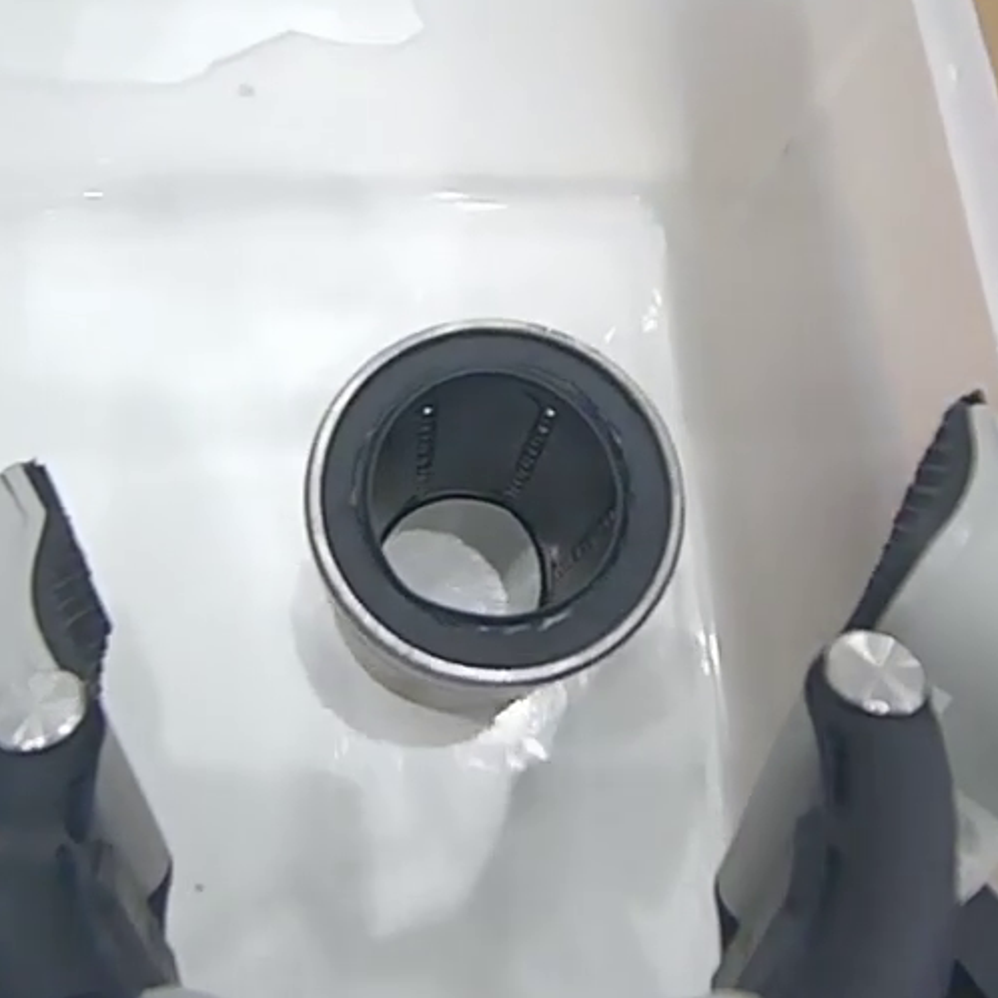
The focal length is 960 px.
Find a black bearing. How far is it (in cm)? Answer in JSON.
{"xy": [451, 459], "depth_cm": 15.2}
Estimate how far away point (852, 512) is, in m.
0.146
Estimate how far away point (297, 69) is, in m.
0.181
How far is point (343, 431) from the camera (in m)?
0.129
